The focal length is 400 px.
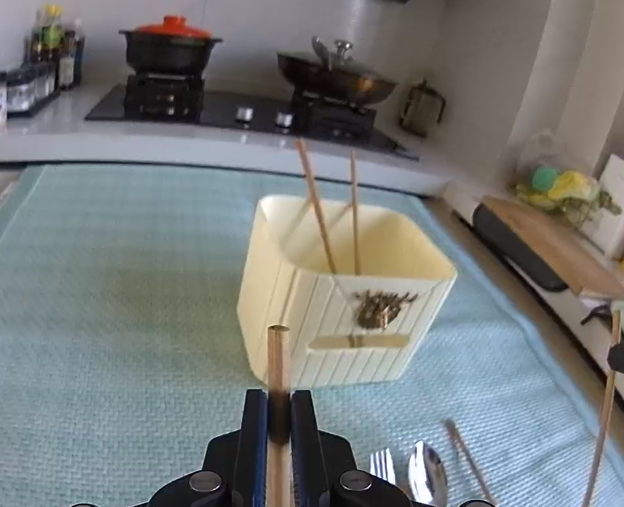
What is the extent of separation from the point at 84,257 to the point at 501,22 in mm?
1211

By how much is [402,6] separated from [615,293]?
1102 mm

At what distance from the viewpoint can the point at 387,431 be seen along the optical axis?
0.33 m

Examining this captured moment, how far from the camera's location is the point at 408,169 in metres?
0.85

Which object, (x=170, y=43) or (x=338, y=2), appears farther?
(x=338, y=2)

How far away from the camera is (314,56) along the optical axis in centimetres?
91.9

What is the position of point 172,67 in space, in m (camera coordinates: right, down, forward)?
(-0.305, -0.435, 0.814)

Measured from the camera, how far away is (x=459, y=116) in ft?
3.81

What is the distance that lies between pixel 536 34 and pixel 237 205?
923 millimetres

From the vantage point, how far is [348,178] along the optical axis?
2.637 feet

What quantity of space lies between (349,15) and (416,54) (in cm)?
27.7

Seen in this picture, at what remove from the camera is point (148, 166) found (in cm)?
66.7

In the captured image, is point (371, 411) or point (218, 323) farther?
point (218, 323)

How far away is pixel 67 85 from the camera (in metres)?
0.90

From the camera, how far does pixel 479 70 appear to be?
41.85 inches

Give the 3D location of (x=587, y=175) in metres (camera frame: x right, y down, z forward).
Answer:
(0.704, -0.218, 0.838)

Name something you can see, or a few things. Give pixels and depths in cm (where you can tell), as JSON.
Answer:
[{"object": "teal woven mat", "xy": [71, 338], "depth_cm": 31.2}, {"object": "cream ribbed utensil holder", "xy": [343, 338], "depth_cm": 32.1}, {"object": "wooden chopstick", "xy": [278, 363]}]
